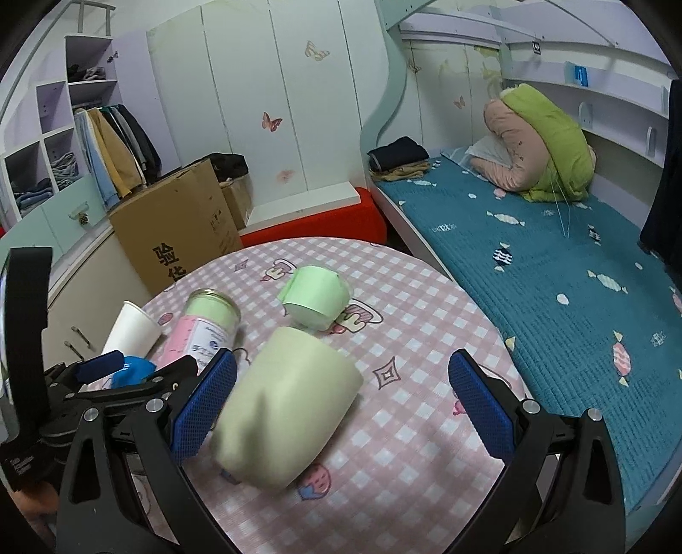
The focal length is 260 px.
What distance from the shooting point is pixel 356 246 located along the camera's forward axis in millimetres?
380

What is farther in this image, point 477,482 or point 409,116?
point 409,116

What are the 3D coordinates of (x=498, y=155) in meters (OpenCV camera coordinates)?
(0.809, -0.623, 1.068)

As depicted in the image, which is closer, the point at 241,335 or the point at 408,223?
the point at 241,335

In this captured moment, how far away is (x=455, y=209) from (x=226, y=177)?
43.97 inches

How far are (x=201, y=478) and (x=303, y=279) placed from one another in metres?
0.215

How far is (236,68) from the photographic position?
104.2 centimetres

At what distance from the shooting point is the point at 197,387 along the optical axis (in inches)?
3.07

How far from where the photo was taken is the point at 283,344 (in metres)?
0.162

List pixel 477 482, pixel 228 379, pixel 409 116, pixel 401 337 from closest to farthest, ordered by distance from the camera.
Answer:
pixel 228 379
pixel 477 482
pixel 401 337
pixel 409 116

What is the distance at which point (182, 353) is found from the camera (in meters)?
0.188

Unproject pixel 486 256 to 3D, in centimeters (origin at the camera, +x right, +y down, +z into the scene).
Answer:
(45.2, -6.5, 72.4)

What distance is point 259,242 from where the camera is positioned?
131.0 centimetres

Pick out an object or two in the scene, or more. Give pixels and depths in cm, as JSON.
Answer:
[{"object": "teal cover", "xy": [533, 255], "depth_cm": 67.5}, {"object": "pale cream cup", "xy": [286, 408], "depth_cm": 13.8}]

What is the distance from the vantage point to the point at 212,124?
1.213 meters

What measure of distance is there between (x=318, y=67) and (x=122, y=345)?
155.6 cm

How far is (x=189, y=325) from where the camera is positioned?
213mm

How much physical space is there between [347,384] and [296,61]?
1595 millimetres
